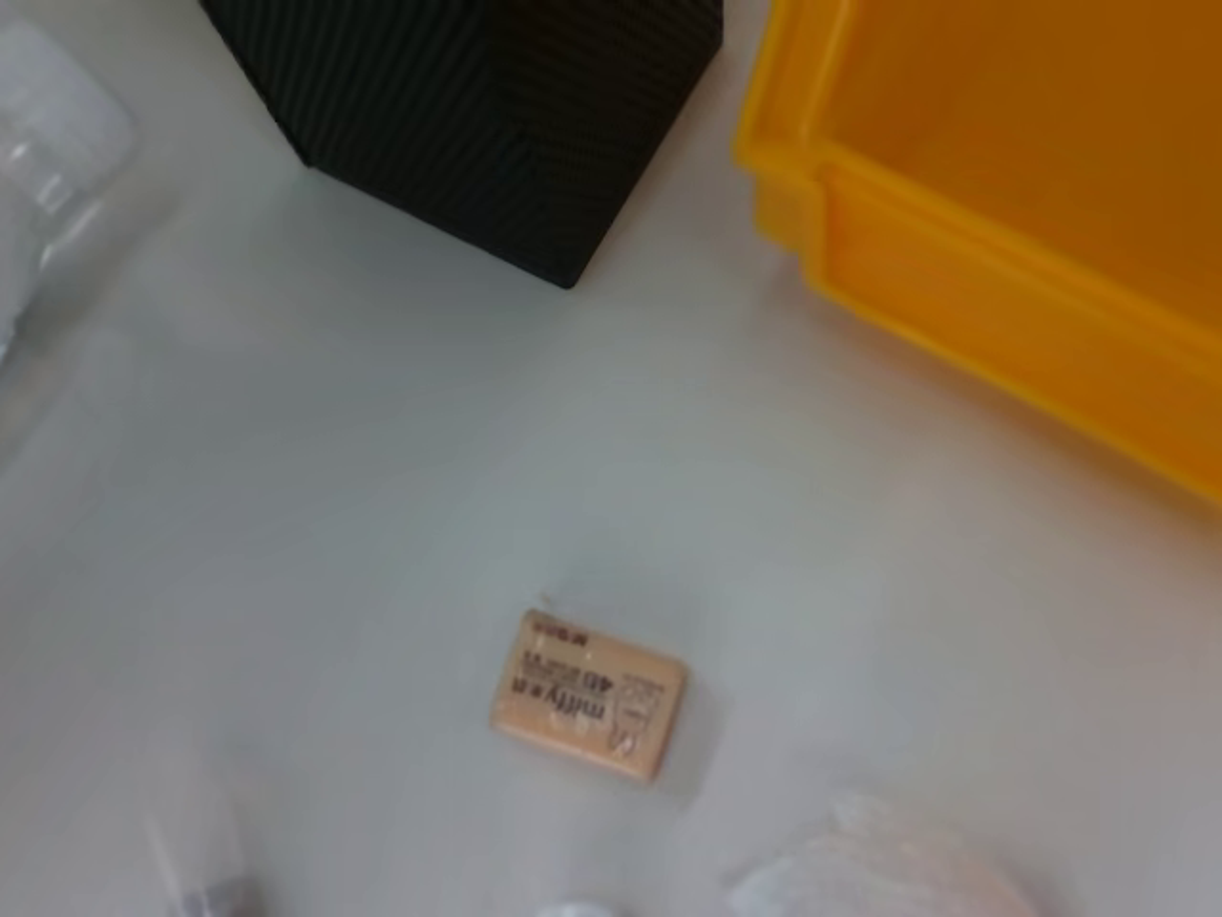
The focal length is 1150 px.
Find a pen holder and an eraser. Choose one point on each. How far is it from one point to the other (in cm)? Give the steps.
Pen holder: at (480, 98), depth ≈ 19.7 cm
Eraser: at (587, 694), depth ≈ 21.2 cm
Gap in the image plane ≈ 10.6 cm
Depth gap = 21.2 - 19.7 = 1.5 cm
Straight-line distance = √(gap in the image plane² + depth gap²) = √(10.6² + 1.5²) = 10.7 cm
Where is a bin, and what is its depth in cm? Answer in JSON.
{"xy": [993, 230], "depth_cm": 17.5}
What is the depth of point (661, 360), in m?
0.244
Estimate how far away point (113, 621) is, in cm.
23.5
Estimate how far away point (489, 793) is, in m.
0.218
